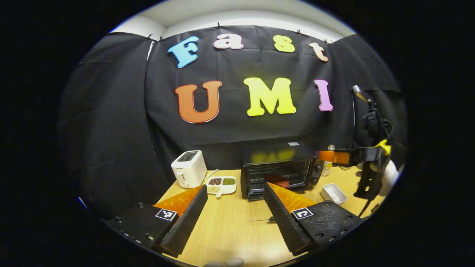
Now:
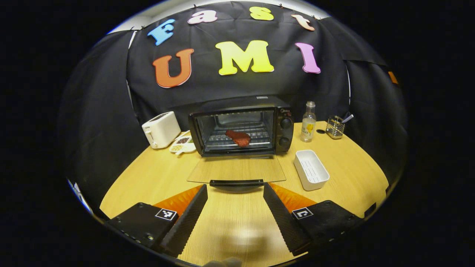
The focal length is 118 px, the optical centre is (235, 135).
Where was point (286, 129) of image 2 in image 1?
[318, 172]
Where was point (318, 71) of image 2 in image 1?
[331, 108]
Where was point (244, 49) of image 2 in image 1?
[270, 88]
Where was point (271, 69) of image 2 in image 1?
[294, 110]
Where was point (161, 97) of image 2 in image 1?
[184, 132]
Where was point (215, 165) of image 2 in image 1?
[260, 205]
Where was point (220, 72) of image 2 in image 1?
[249, 113]
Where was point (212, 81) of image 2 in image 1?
[239, 120]
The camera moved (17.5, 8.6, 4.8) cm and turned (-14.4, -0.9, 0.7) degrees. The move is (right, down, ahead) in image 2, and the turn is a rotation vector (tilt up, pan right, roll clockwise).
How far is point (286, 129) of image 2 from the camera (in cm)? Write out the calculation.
Match in image 1: (318, 172)
Lens distortion: too large to triangulate
Depth ≈ 33.5 cm
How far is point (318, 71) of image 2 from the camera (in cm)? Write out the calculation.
Match in image 1: (331, 108)
Lens distortion: too large to triangulate
Depth ≈ 52.9 cm
